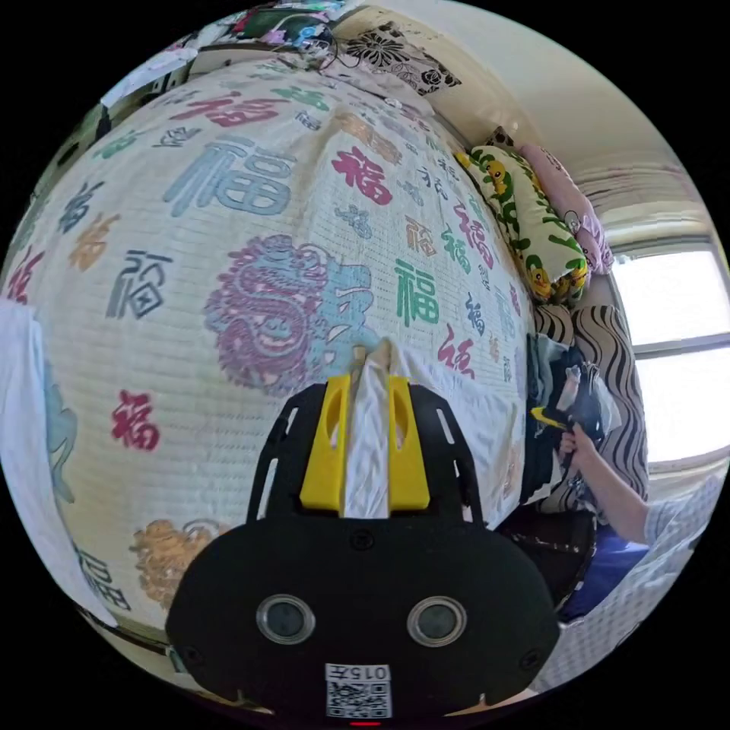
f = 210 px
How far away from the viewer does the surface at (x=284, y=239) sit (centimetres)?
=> It's about 20.5 cm away.
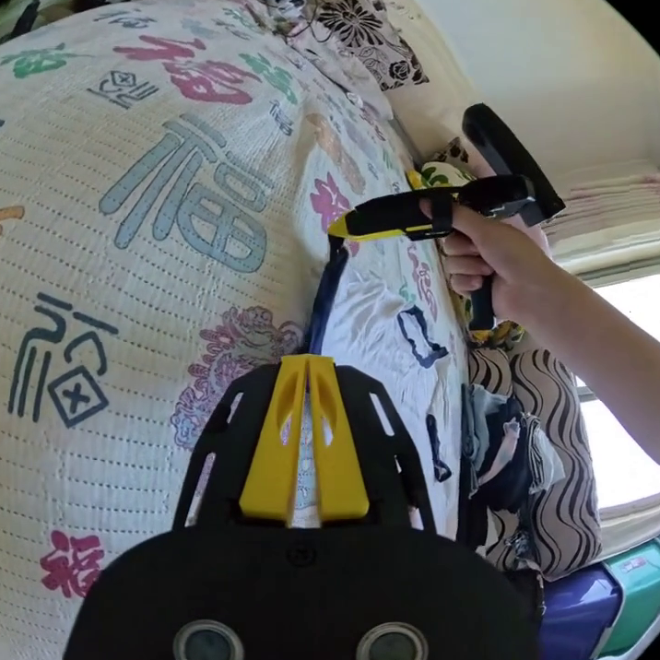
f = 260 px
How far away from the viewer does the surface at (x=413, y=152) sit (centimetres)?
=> It's about 146.5 cm away.
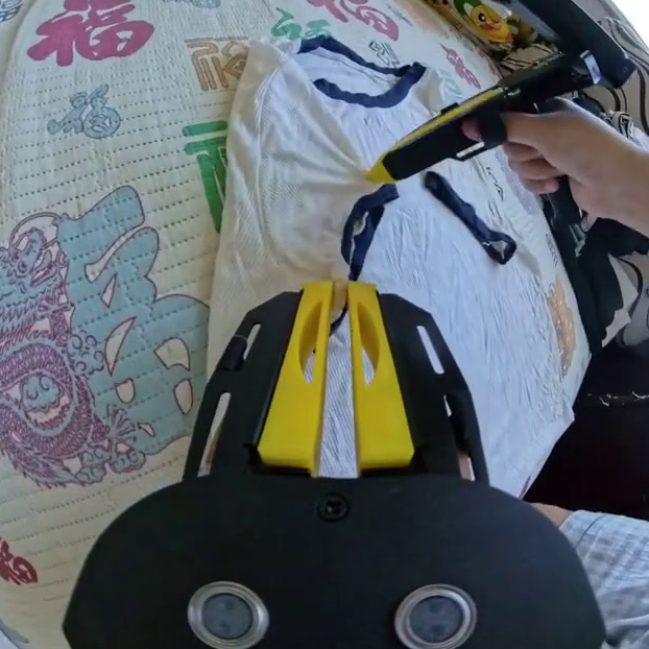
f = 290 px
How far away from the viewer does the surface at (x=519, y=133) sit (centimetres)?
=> It's about 12.4 cm away.
